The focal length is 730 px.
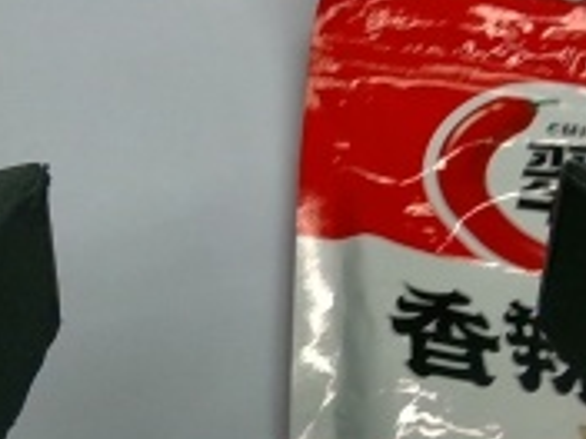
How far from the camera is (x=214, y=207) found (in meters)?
0.188

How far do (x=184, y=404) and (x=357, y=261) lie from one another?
54mm

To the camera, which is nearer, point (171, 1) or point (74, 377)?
point (74, 377)

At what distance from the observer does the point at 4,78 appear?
0.199 m

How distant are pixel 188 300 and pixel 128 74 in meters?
0.072

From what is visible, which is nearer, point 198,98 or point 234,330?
point 234,330

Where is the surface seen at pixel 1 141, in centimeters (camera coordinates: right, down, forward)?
(-7.7, -2.1, 18.9)

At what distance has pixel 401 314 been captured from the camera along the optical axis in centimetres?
17.1

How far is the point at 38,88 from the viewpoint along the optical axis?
0.199 m

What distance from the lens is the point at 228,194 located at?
19.0 cm

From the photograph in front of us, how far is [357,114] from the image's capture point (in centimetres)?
20.1

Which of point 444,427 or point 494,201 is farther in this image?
point 494,201

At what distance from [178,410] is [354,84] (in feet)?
0.334

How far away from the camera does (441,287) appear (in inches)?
6.99

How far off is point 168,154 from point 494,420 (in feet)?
0.344

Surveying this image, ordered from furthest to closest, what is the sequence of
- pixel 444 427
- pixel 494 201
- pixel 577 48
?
pixel 577 48
pixel 494 201
pixel 444 427

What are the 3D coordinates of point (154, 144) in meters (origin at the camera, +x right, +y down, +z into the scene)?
(-0.038, -0.020, 0.195)

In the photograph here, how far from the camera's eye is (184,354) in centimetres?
16.6

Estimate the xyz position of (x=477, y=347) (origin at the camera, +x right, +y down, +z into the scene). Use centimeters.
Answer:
(4.2, 3.0, 16.8)

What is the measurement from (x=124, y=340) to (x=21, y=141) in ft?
0.209

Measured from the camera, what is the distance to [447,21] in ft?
0.707

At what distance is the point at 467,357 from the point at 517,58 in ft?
0.315

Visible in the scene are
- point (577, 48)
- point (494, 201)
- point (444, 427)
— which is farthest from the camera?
point (577, 48)
